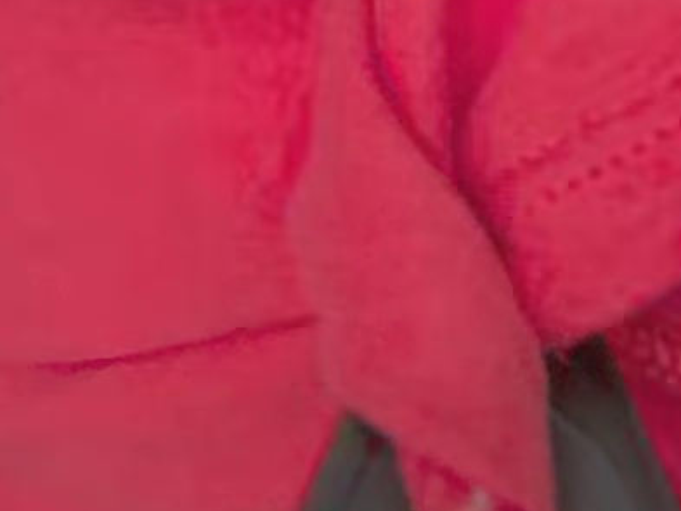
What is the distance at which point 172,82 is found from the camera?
0.172m

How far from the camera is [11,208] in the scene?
0.198 m

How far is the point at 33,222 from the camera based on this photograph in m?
0.196

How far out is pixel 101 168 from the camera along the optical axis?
18.4 cm

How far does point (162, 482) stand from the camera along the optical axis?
19.2cm

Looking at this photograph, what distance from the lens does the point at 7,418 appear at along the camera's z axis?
8.15 inches
